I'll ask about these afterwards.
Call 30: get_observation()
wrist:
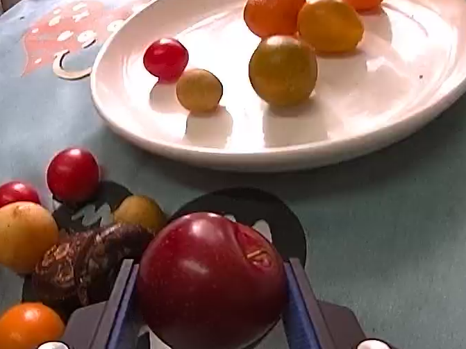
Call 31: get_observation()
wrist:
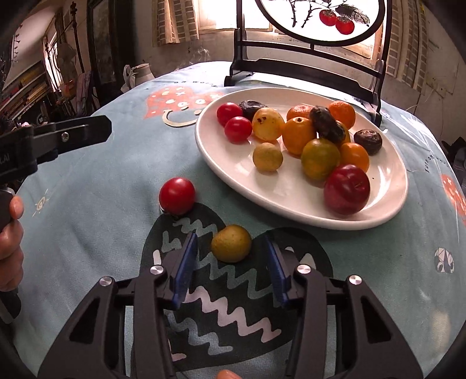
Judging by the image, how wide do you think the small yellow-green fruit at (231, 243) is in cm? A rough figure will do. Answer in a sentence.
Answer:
From the image, the width of the small yellow-green fruit at (231, 243) is estimated at 3 cm.
